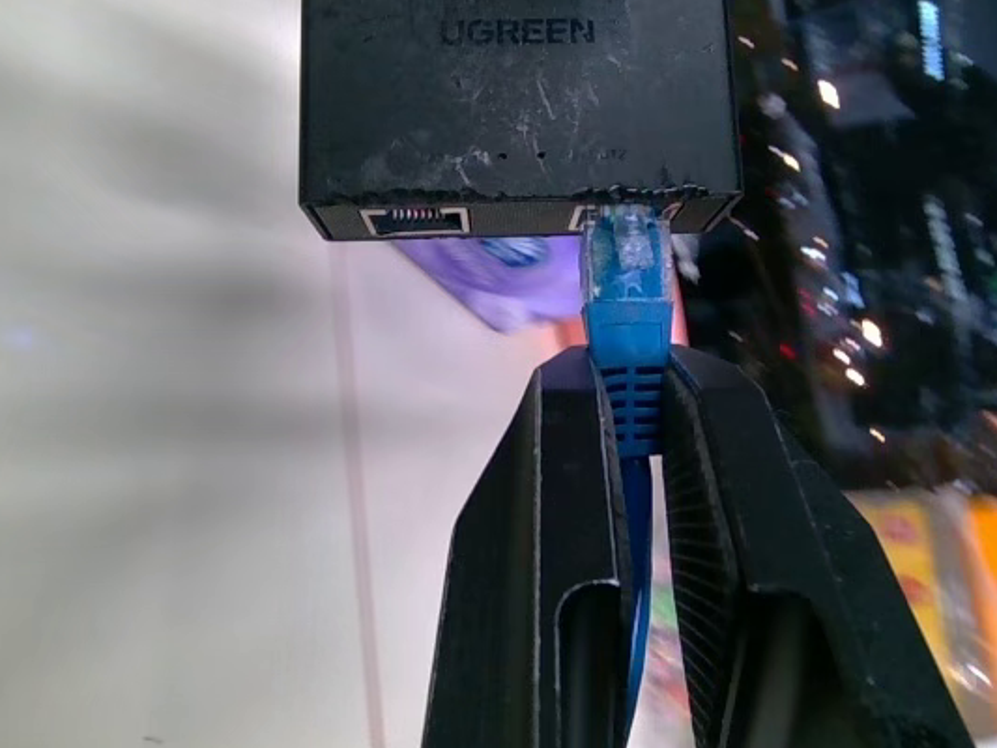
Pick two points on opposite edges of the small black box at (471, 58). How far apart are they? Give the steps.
Actual size ≈ 5.5 cm
Edges: (303, 61), (728, 54)
Apparent size = √((728 - 303)² + (61 - 54)²) = 425 px
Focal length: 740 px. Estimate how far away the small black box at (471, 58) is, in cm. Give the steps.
Depth = focal length × actual size / apparent size = 740 × 5.5 / 425 = 9.6 cm
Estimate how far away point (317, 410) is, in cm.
24.7
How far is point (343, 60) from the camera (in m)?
0.093
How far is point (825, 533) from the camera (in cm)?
6.5
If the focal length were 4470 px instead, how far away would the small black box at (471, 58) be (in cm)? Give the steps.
Depth = focal length × actual size / apparent size = 4470 × 5.5 / 425 = 57.8 cm
